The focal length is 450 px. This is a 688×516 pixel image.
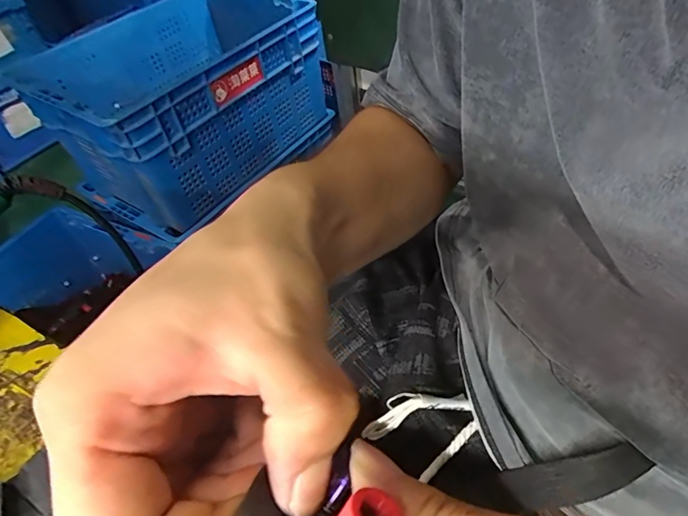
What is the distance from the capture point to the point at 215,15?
121.2 centimetres

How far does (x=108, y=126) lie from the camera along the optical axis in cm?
79.2

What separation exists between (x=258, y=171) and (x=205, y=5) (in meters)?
0.51

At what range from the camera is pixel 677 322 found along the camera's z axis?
219 millimetres

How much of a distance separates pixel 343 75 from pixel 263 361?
84.2 centimetres

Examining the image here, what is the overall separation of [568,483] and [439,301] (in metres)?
0.16

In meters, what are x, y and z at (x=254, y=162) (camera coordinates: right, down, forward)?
(-0.209, -0.229, 1.102)

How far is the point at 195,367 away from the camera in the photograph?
0.423 feet

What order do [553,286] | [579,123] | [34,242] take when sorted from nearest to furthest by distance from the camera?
1. [579,123]
2. [553,286]
3. [34,242]

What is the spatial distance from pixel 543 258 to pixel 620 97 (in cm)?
11.4

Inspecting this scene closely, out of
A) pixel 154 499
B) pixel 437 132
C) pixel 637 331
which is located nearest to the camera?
pixel 154 499

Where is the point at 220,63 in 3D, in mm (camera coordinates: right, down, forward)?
(-232, -373, 882)

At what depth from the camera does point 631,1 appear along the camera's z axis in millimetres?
174

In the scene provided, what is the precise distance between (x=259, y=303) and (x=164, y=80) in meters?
1.28

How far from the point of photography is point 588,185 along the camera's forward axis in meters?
0.22

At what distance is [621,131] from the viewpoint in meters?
0.20

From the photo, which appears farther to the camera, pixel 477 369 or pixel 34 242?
pixel 34 242

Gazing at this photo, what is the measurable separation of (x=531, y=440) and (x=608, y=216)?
0.538 feet

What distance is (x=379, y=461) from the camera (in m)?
0.12

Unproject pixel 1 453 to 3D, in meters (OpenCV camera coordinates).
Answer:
(-0.201, 0.116, 0.292)

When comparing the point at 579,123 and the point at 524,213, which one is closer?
the point at 579,123

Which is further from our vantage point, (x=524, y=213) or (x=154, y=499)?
(x=524, y=213)

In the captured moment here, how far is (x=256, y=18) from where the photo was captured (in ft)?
3.98
